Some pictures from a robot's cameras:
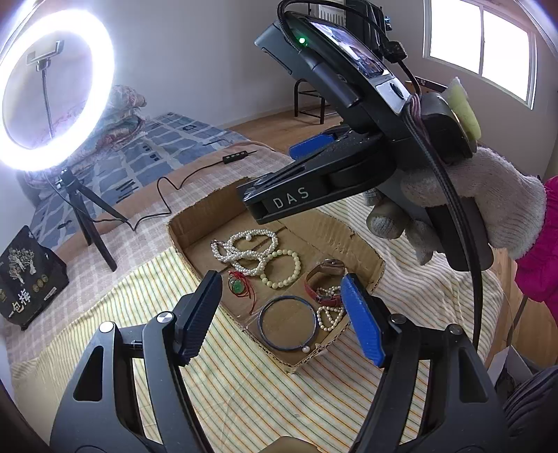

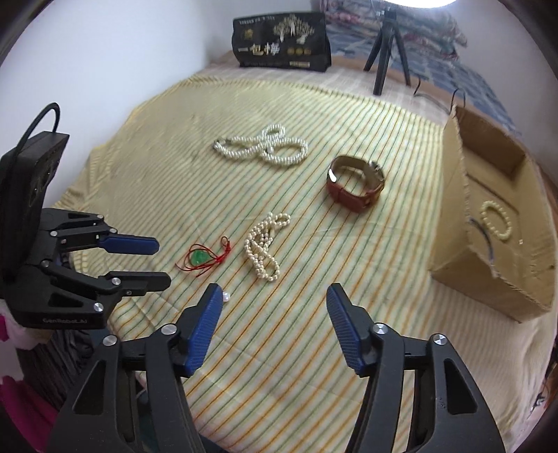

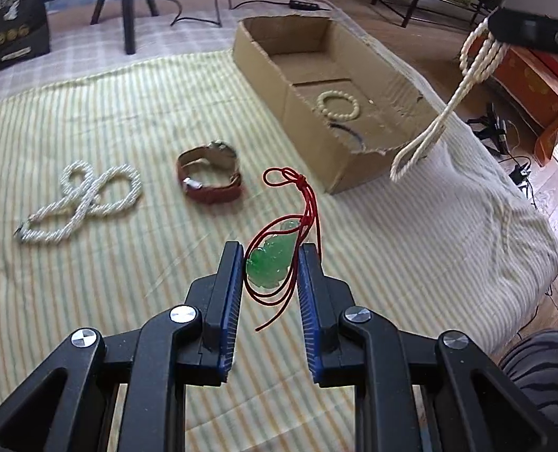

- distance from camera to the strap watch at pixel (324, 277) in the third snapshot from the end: 273 mm
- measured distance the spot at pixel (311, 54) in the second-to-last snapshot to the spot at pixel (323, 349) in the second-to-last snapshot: 517 mm
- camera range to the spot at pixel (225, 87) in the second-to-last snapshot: 361 mm
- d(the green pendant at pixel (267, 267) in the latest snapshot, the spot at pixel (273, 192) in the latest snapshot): 192 mm
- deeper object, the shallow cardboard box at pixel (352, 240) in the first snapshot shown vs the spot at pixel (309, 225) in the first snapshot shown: the spot at pixel (309, 225) in the first snapshot shown
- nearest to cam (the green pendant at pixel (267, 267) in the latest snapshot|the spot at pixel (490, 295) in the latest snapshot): the green pendant at pixel (267, 267) in the latest snapshot
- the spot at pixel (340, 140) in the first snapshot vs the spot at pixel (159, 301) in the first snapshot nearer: the spot at pixel (340, 140) in the first snapshot
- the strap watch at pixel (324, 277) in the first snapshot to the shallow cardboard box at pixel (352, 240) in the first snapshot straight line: 62 mm
